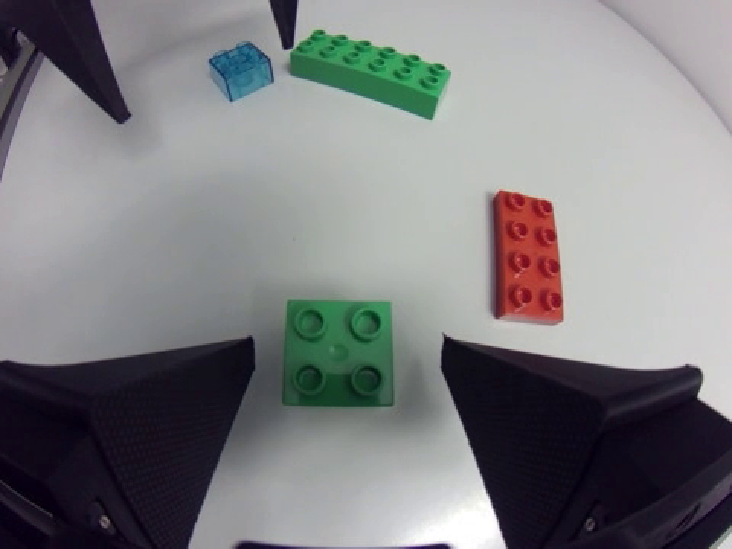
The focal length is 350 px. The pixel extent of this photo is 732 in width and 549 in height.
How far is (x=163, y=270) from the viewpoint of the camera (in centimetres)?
14.1

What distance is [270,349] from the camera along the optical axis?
13.3 centimetres

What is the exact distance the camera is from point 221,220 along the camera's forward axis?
15.2cm

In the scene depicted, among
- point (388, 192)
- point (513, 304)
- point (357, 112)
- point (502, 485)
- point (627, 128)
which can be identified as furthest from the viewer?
point (627, 128)

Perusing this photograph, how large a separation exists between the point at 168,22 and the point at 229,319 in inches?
12.13

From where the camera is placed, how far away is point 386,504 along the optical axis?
0.114m

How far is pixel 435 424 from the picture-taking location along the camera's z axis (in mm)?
127

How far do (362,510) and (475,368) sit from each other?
7.5cm

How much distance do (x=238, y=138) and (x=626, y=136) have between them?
286mm

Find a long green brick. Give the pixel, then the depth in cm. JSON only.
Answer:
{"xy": [372, 72], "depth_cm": 17.2}

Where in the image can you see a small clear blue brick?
(241, 69)

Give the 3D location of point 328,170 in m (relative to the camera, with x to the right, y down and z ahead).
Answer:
(-0.018, -0.052, 0.166)

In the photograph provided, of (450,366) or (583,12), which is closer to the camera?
(450,366)

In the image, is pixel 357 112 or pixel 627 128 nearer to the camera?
pixel 357 112

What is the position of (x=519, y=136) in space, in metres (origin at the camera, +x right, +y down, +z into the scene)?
(0.096, -0.084, 0.188)

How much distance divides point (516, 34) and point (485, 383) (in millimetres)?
318

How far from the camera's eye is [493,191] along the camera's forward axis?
17.0 cm

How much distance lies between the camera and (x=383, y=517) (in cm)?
11.1

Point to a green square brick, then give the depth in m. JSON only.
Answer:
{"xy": [340, 354], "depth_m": 0.098}

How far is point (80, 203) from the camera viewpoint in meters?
0.150

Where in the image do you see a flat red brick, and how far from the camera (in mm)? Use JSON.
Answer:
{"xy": [528, 255], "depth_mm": 143}
